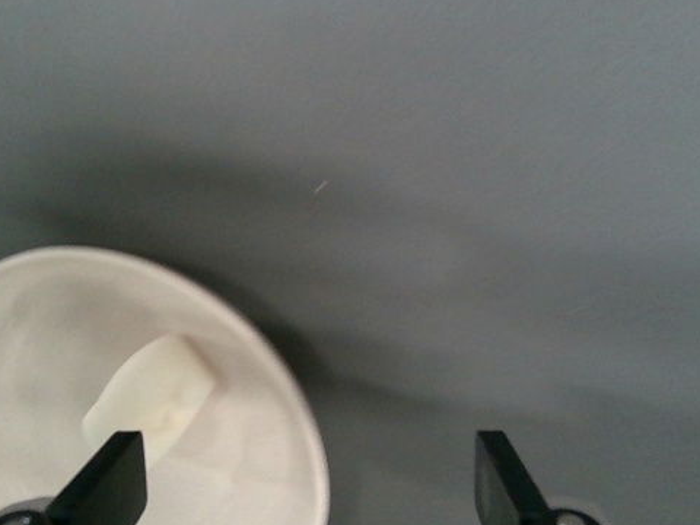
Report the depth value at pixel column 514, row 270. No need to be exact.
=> about 22 centimeters
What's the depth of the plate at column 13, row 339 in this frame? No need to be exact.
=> about 27 centimeters
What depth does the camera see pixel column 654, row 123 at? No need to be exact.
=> about 20 centimeters
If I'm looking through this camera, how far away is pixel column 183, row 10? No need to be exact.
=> about 21 centimeters
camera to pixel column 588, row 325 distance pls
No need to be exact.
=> about 22 centimeters
